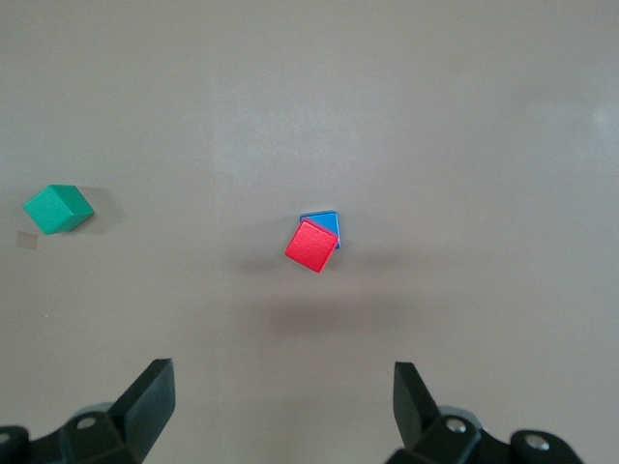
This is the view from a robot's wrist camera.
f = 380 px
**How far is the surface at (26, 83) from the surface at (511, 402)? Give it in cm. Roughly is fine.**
86

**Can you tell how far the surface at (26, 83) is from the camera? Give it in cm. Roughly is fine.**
52

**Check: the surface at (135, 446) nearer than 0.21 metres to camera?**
Yes.

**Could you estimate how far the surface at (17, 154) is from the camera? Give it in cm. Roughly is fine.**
53

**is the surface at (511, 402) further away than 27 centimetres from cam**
Yes.

